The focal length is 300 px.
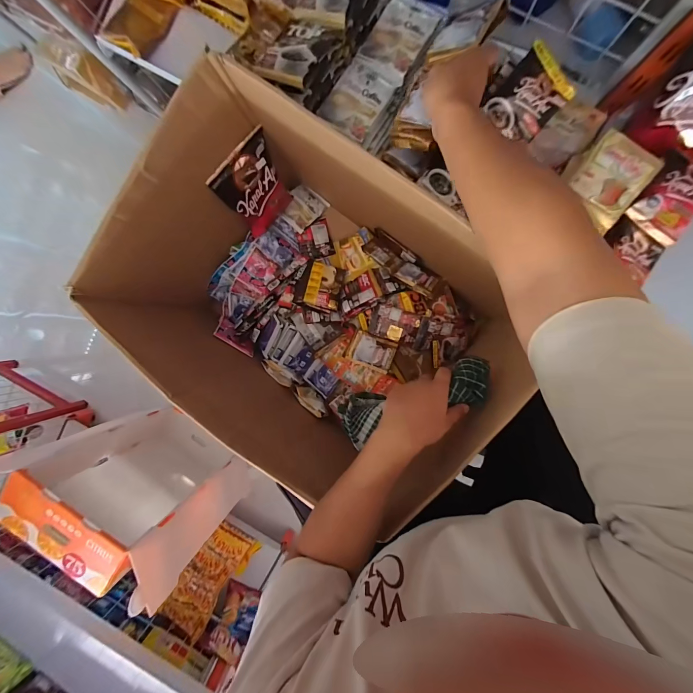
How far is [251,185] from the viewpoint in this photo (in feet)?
1.854

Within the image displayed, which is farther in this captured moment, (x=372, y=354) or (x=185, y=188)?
(x=372, y=354)

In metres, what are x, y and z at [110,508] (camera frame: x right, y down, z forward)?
(-0.716, 0.493, 0.908)

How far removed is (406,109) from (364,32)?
16.1 centimetres

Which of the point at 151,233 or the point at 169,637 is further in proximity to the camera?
the point at 169,637

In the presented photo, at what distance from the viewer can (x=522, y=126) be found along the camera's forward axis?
0.408 m

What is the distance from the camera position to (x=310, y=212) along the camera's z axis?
0.699 metres

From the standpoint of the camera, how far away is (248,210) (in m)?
0.585

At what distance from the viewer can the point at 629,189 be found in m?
0.398

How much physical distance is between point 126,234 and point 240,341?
28.1 centimetres

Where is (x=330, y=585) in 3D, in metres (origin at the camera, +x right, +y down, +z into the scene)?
(-0.018, 0.256, 0.320)

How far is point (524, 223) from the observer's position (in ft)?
0.809

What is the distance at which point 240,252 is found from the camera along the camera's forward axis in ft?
2.139

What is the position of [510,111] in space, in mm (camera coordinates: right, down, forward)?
(219, -314, 399)

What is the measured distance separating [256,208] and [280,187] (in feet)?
0.216

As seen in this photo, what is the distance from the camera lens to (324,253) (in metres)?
0.715

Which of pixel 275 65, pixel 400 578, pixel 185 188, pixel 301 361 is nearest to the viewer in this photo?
pixel 400 578

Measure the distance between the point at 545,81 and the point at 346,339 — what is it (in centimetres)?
50.8

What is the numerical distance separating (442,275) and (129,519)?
45.43 inches

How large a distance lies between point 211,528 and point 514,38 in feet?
4.073

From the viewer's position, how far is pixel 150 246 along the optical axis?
51.7 centimetres

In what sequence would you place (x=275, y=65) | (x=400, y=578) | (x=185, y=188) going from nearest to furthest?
(x=400, y=578), (x=275, y=65), (x=185, y=188)
